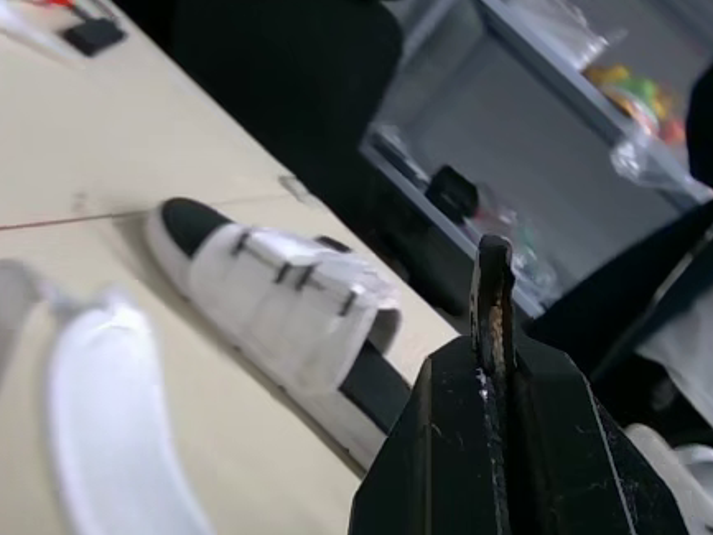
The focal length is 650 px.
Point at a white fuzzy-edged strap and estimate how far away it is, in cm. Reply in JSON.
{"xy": [298, 302], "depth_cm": 35.5}
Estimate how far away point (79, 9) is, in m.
0.57
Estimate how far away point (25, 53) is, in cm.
45.6
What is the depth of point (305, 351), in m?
0.36
